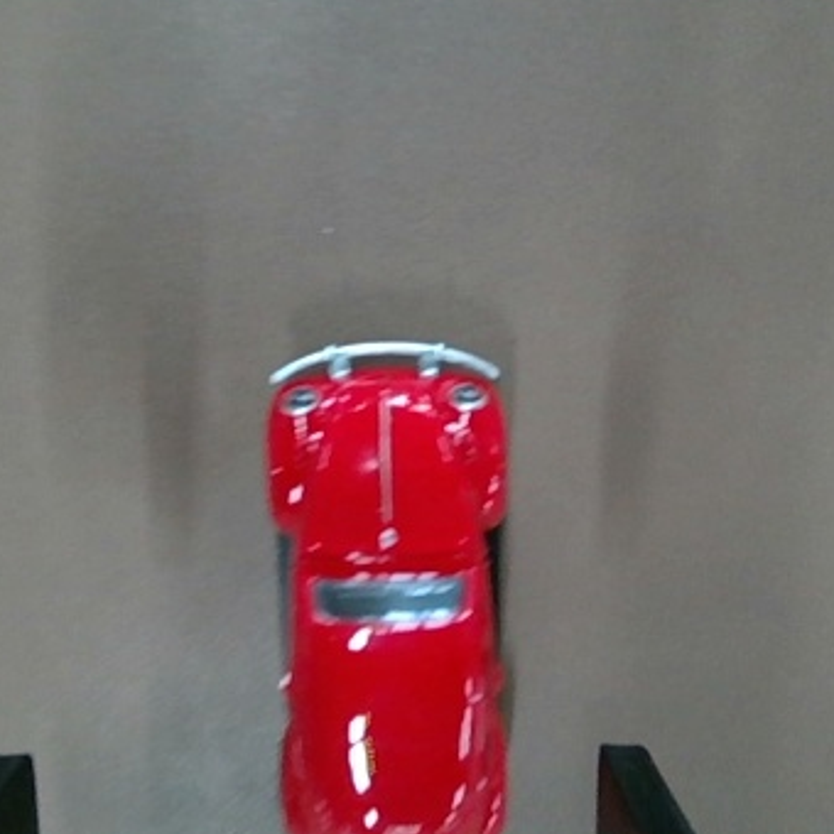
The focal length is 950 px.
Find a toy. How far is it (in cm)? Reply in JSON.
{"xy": [388, 634], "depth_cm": 16.7}
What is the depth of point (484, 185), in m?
0.186
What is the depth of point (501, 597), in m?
0.201
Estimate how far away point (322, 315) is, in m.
0.190
